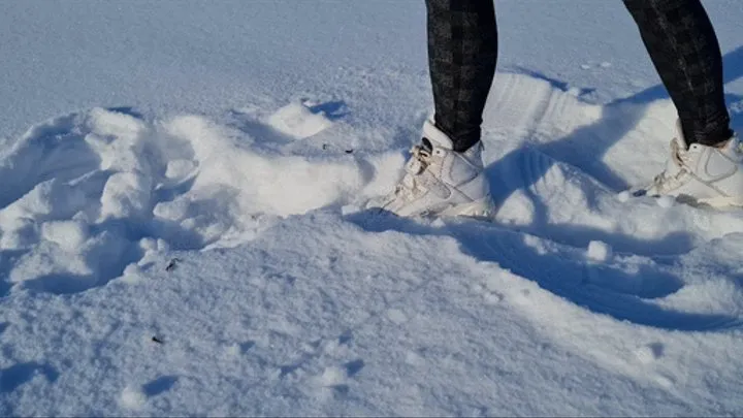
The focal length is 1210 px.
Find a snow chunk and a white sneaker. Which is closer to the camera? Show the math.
Snow chunk: at (298, 121), depth ~ 294.0 cm
White sneaker: at (441, 181), depth ~ 249.9 cm
Depths: 249.9 < 294.0
Closer to the camera: white sneaker
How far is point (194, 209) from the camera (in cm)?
261.9
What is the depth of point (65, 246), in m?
2.439
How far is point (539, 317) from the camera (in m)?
2.137
